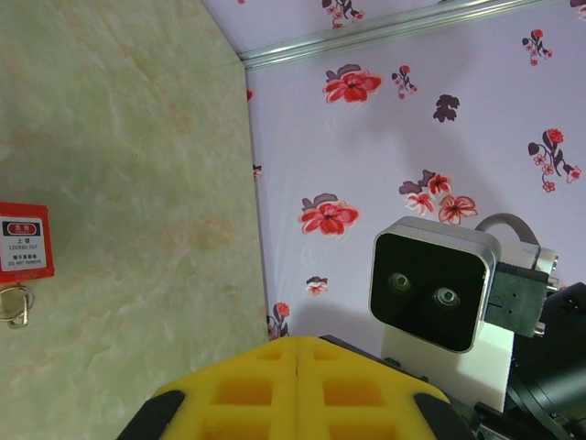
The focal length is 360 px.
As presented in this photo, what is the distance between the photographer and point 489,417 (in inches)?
5.45

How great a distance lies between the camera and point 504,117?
26.67 inches

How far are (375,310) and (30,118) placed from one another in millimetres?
256

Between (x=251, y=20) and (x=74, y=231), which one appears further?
(x=251, y=20)

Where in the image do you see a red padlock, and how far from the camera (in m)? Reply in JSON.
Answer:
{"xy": [23, 240], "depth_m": 0.204}

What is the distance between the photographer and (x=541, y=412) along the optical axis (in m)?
0.173

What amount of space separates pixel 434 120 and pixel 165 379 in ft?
2.103

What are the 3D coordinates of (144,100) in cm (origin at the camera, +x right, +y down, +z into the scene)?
(-15.8, -12.6, 37.9)

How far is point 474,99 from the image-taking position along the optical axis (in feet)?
2.271

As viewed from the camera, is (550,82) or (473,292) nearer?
(473,292)

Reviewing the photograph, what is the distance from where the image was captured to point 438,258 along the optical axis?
0.425 ft

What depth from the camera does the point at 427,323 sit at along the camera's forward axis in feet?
0.458

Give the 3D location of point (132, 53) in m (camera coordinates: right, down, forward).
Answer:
(-0.166, -0.171, 0.369)

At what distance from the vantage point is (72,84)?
0.284m

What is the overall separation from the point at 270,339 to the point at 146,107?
0.504 metres

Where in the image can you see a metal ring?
(13, 304)

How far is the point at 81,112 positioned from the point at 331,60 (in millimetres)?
590

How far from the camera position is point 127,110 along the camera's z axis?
349mm

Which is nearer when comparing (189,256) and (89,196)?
(89,196)
